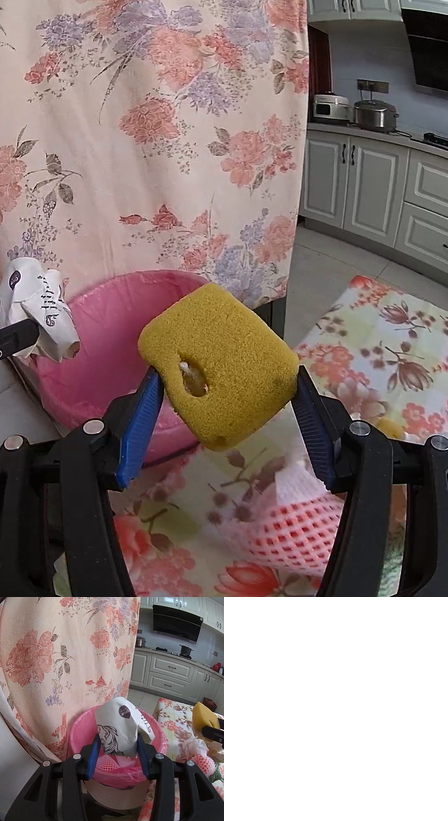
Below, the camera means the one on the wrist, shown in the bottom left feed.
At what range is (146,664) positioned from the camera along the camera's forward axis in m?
1.59

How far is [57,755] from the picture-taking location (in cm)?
21.8

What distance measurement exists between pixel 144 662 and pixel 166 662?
0.37 meters

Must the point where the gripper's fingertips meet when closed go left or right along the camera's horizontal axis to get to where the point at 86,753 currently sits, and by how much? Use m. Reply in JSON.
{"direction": "left", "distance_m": 0.030}

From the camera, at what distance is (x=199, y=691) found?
135.2 cm

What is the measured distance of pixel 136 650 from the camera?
153.3 cm

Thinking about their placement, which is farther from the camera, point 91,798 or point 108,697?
point 108,697

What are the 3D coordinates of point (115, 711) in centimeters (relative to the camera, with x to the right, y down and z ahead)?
(0.4, 0.2, 11.0)

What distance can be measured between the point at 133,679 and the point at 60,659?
1768 mm

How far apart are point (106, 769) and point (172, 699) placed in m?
1.82

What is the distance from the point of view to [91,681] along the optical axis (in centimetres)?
34.5

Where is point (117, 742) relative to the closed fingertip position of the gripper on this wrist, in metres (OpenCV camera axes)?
(-0.003, -0.003, -0.027)

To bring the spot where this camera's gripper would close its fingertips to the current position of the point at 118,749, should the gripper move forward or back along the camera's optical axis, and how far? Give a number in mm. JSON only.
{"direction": "back", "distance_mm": 28}

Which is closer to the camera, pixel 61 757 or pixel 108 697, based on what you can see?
pixel 61 757

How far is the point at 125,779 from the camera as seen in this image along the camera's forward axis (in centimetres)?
16.2

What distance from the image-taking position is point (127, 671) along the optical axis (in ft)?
2.02

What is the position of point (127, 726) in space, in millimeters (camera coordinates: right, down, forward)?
(16, 17, 106)

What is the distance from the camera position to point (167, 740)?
315mm

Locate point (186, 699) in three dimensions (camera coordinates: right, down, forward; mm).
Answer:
(1322, -179, 1539)

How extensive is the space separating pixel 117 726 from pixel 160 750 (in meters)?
0.16

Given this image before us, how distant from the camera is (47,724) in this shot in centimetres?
18.1

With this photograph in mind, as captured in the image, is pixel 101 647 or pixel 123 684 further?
pixel 123 684

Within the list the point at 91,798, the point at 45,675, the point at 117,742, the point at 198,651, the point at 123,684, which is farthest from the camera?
the point at 198,651

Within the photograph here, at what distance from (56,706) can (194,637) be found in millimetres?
2311

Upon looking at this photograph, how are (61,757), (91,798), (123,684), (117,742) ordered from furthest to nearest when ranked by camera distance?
(123,684)
(91,798)
(61,757)
(117,742)

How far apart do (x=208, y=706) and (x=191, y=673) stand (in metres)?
0.61

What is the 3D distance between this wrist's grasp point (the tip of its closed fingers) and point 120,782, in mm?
108
